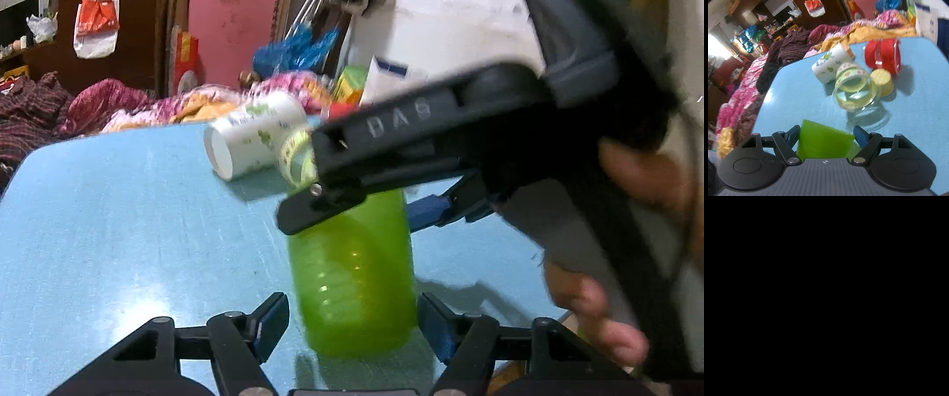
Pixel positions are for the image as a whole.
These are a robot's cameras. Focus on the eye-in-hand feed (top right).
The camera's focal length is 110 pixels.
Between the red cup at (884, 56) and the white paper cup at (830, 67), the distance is 10.3 cm.
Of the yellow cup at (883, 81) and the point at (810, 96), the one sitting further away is the point at (810, 96).
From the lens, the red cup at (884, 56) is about 15.5 cm away.
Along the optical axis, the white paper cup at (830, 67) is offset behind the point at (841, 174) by 16.2 cm.
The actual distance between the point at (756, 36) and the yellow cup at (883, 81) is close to 308.6 cm.
